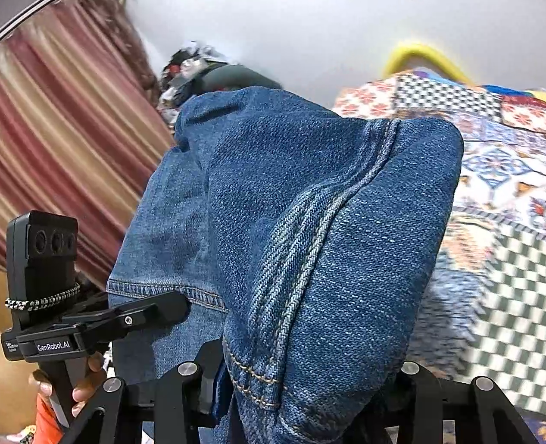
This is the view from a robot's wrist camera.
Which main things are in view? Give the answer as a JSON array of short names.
["blue denim garment", "black gripper", "patterned bedding", "striped curtain", "white wall", "hand"]
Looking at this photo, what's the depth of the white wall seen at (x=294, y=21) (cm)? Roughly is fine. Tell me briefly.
Somewhere near 115 cm.
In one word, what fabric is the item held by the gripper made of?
Denim
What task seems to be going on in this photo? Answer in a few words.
Picking up or handling clothing
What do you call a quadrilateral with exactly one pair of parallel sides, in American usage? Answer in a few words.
A trapezoid
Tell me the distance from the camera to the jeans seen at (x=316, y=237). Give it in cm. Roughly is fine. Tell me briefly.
Depth: 7 cm.
